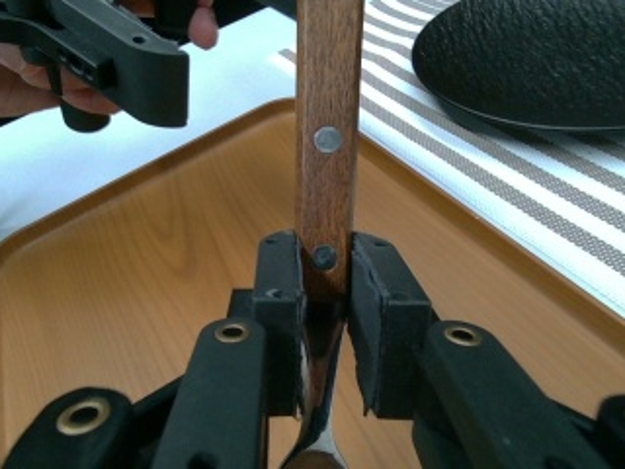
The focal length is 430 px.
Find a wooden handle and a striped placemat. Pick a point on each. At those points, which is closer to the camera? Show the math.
Wooden handle: at (323, 122), depth ≈ 8.2 cm
Striped placemat: at (586, 196), depth ≈ 22.7 cm
Compare the depths: 8.2 < 22.7
Closer to the camera: wooden handle
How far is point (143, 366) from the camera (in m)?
0.22
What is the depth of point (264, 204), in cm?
27.6
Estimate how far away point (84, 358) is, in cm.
22.9
